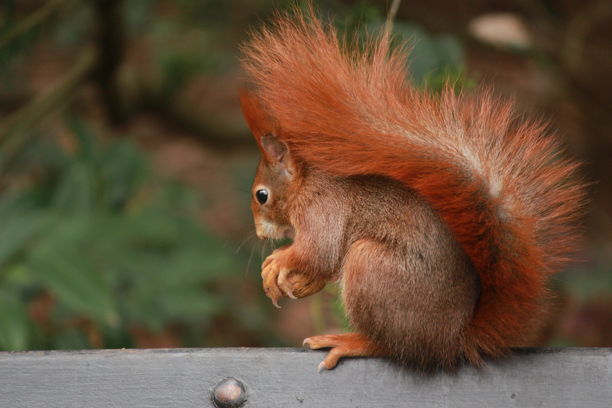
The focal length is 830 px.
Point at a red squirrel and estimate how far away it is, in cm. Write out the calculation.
Pixel: (404, 199)
Edges: (244, 45), (536, 329)
Span in the image = √((536 - 244)² + (329 - 45)²) = 407 px
True span ≈ 20.0 cm
Depth = focal length · true span / span in the image = 830 · 20.0 / 407 = 40.8 cm
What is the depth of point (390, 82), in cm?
41.8
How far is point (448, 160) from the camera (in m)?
0.393
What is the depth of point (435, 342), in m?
0.399
